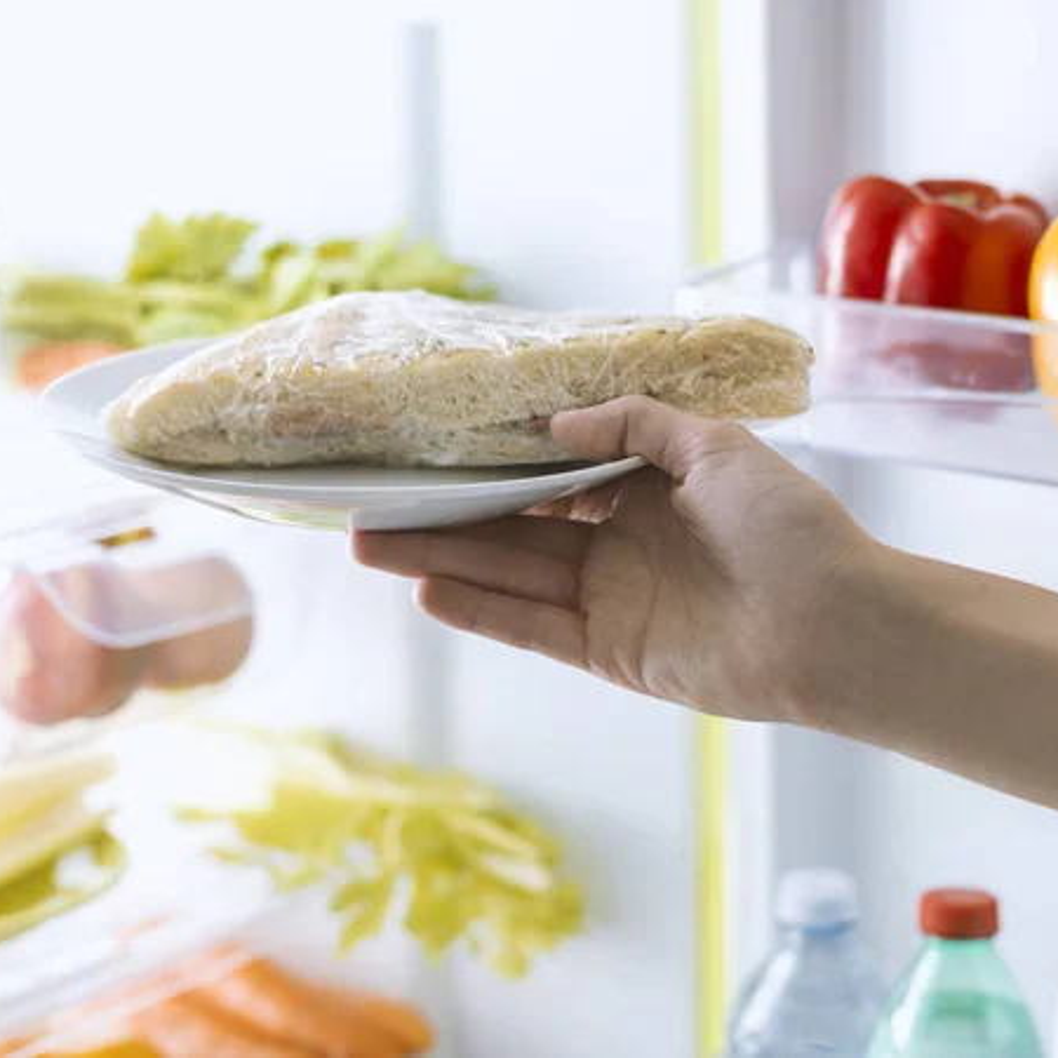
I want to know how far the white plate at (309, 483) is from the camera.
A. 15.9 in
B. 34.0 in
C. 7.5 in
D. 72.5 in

B

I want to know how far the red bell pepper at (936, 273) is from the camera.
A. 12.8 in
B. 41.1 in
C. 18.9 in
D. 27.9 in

B

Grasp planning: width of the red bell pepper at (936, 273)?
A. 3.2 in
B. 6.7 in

A

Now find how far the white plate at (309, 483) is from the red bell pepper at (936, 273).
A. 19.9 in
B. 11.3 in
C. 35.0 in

B

